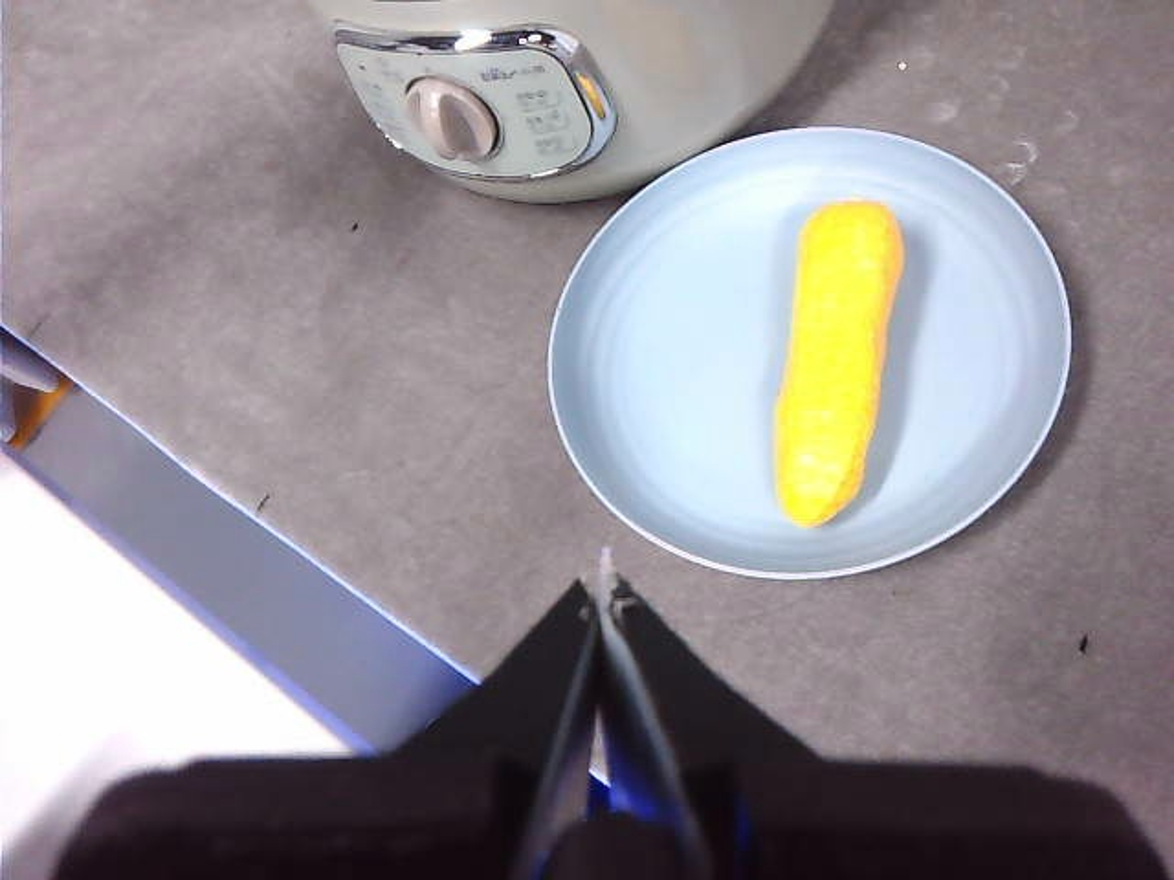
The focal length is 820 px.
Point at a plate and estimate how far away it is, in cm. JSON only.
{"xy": [642, 329], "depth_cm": 36.5}
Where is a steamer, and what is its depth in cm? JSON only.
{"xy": [551, 92], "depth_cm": 31.5}
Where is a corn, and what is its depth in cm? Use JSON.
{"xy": [837, 360], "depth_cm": 30.3}
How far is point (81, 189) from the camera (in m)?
0.53
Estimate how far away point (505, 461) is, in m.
0.37
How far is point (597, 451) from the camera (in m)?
0.34
